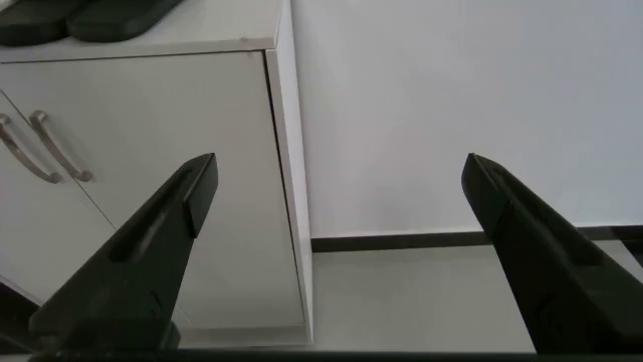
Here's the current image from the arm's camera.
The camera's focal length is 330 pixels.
**Question:** Distance of the surface at column 39, row 165 from the lens, in mm?
**Answer:** Around 370 millimeters

**Question:** How far does the surface at column 481, row 146 lie from the point of view of this shot, in mm?
**Answer:** Around 616 millimeters

**Question:** How far does the surface at column 39, row 165 sit from the surface at column 481, row 146, in mm?
**Answer:** Around 672 millimeters

